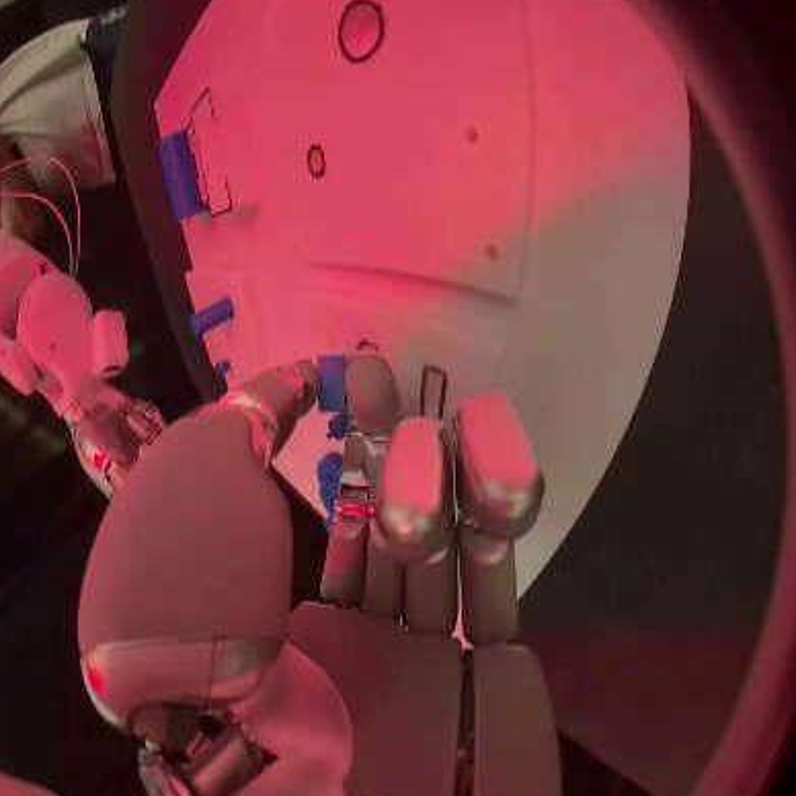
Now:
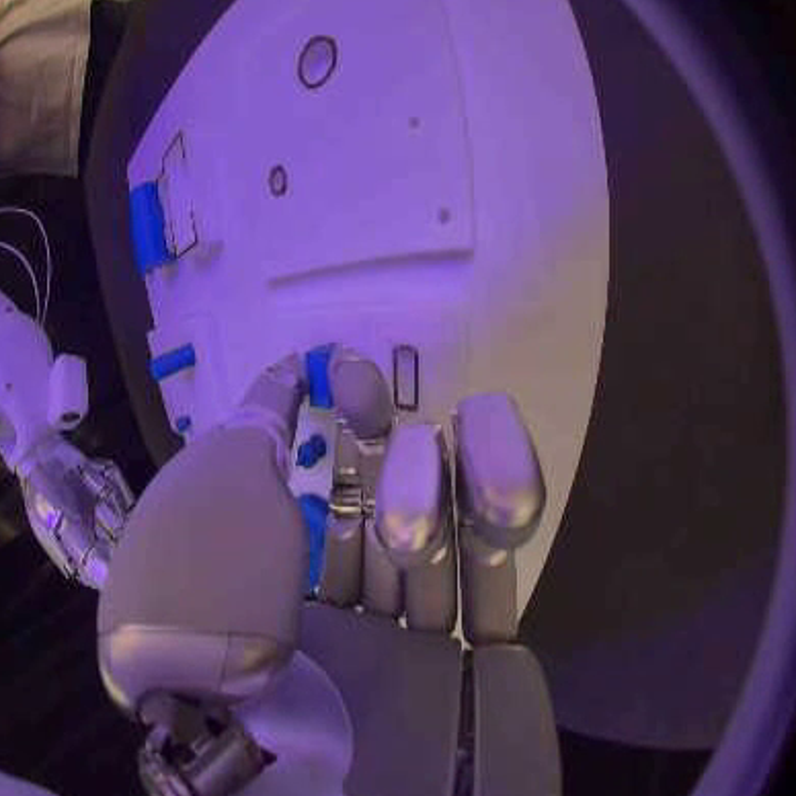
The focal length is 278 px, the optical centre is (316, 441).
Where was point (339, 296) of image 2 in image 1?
[377, 295]
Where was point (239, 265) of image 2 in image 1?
[276, 235]
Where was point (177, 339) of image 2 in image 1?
[216, 293]
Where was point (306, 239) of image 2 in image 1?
[345, 232]
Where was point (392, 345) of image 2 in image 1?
[424, 361]
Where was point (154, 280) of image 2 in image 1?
[191, 225]
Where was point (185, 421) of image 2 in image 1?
[226, 365]
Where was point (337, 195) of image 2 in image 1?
[379, 195]
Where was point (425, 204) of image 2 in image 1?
[474, 232]
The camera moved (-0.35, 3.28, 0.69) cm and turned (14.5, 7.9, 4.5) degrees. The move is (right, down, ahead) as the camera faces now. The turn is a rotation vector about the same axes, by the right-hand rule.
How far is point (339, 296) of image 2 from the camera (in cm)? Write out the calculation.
Same point in image 1: (377, 295)
Lens distortion: too large to triangulate
Depth ≈ 12.8 cm
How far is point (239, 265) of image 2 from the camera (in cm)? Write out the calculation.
Same point in image 1: (276, 235)
Lens distortion: too large to triangulate
Depth ≈ 16.3 cm
